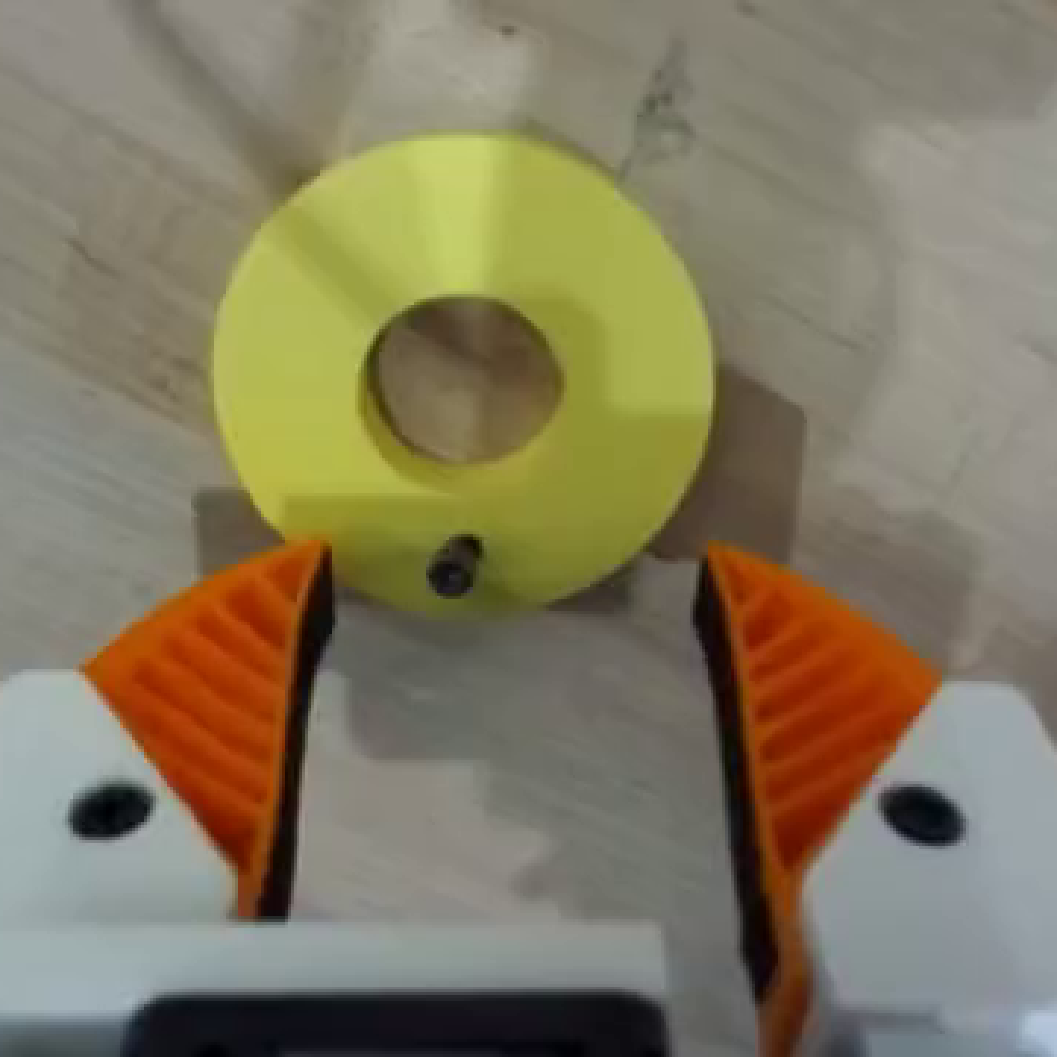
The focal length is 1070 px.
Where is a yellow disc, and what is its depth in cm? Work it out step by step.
Position in the image: (450, 215)
Edges: (215, 374), (712, 374)
Apparent span = 712 - 215 = 497 px
Physical span ≈ 8.8 cm
Depth = focal length × physical span / apparent span = 1070 × 8.8 / 497 = 18.9 cm
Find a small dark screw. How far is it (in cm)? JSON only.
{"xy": [456, 559], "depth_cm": 19.5}
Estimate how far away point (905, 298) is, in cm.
19.9
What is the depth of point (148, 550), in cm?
22.3
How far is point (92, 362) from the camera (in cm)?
20.6
